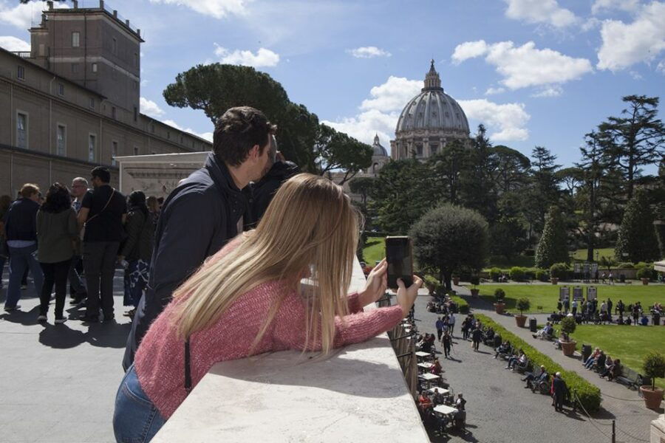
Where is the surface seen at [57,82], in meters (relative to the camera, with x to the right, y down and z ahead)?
(-14.21, -7.19, 30.28)

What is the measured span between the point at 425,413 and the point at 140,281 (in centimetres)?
990

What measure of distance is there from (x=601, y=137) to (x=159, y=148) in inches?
1609

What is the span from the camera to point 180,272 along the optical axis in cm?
241

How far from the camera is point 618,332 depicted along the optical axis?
2820 centimetres

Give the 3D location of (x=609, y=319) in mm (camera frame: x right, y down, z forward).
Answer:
(14631, 5163, 30922)

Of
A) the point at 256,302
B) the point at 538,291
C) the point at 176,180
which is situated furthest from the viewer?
the point at 538,291

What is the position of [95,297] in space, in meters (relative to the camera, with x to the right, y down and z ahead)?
(-2.52, 0.81, 6.24)

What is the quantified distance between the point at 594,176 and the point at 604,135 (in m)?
4.30

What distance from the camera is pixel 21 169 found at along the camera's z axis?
88.4 ft

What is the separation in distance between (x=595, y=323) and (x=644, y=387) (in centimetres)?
1297

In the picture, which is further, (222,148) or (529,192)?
(529,192)

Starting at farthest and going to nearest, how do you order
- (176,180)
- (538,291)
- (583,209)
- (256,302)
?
(583,209)
(538,291)
(176,180)
(256,302)

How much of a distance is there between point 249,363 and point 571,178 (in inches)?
2649

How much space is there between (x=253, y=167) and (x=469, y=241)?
3756 centimetres

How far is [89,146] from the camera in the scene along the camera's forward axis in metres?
33.6

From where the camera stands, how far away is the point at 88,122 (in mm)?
33625

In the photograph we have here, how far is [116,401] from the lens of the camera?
1.98 meters

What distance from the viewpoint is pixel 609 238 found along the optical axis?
5662 centimetres

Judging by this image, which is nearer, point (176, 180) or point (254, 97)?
point (176, 180)

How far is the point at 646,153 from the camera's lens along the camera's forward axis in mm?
55406

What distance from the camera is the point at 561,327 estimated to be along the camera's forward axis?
26266mm

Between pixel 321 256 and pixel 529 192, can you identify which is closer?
pixel 321 256
